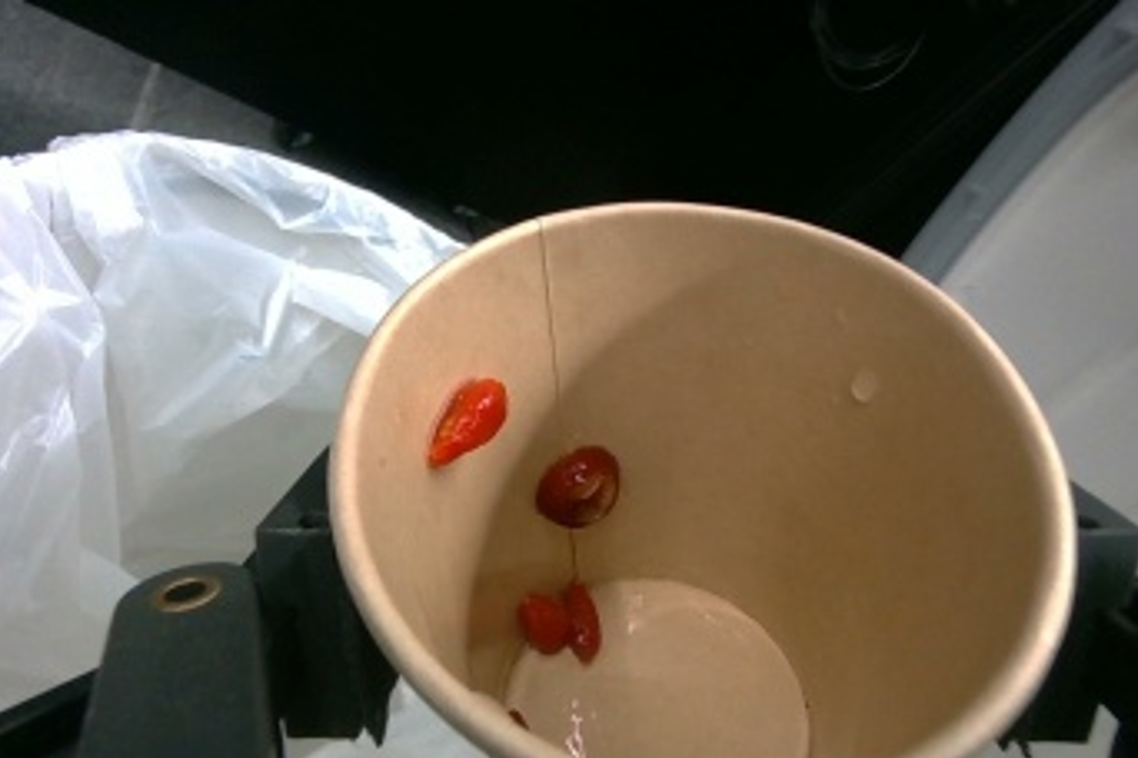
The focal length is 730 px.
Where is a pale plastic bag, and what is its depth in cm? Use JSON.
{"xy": [148, 280], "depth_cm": 15.0}
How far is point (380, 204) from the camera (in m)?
0.189
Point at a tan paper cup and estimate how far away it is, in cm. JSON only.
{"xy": [707, 340], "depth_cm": 10.7}
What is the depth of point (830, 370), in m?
0.097
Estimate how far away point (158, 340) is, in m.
0.155
